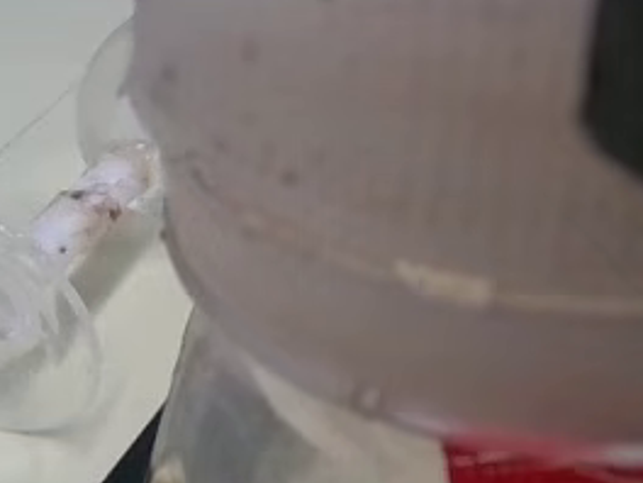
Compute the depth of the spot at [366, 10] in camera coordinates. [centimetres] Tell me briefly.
7.0 cm.
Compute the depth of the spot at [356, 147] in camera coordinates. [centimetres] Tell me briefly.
7.6 cm.
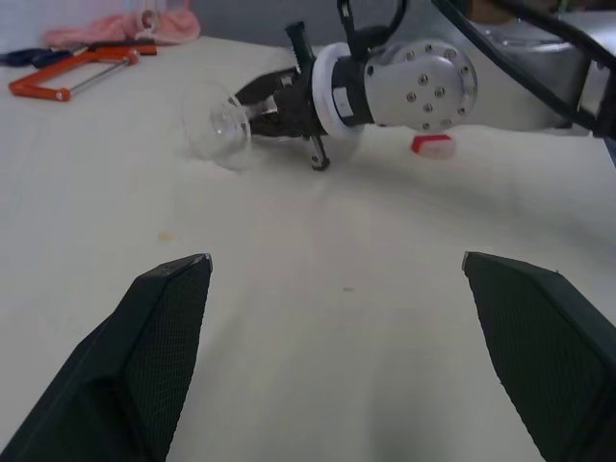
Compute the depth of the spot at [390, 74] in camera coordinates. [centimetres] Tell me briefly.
23.7 cm.
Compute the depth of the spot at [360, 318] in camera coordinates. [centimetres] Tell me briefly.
19.1 cm.
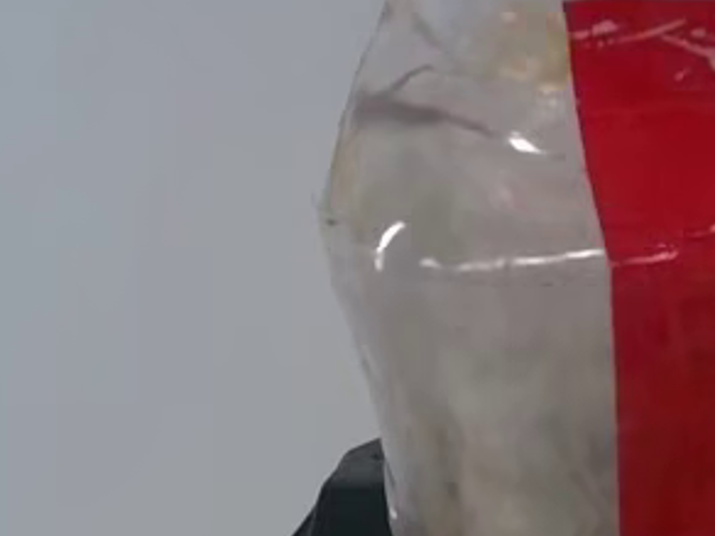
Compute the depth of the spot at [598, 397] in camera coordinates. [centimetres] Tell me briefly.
5.6 cm.
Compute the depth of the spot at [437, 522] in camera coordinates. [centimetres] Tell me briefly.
6.4 cm.
